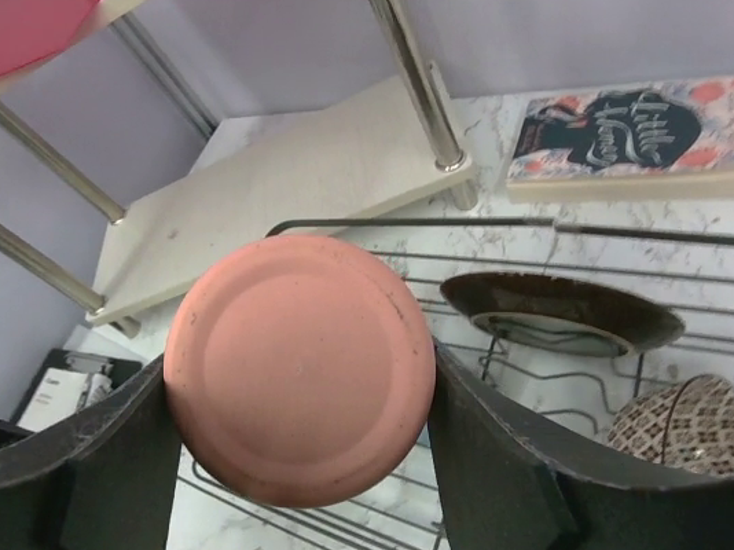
Prompt: can you tell me if the plate at pixel (300,369) is down or up from the rack at pixel (386,531) in the picture?
Response: up

Prompt: Would you say the rack at pixel (386,531) is closer to the viewer than the plate at pixel (300,369), or farther from the viewer?
Response: farther

Prompt: Does the plate at pixel (300,369) measure over 150mm across? Yes or no?
Response: no

